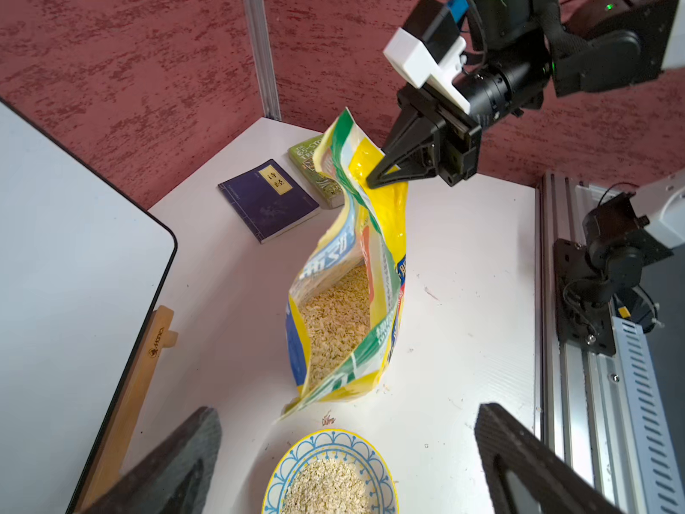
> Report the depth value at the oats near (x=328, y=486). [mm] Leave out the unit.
284
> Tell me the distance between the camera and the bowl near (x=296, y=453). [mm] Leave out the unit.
289
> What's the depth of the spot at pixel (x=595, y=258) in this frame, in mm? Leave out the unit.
376
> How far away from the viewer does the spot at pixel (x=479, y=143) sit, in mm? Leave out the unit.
265
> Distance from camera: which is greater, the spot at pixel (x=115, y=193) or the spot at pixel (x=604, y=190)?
spot at pixel (x=604, y=190)
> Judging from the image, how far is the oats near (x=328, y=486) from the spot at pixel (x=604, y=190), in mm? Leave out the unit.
762
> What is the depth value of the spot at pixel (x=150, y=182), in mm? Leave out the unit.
577
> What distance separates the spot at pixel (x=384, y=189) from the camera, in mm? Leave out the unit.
322
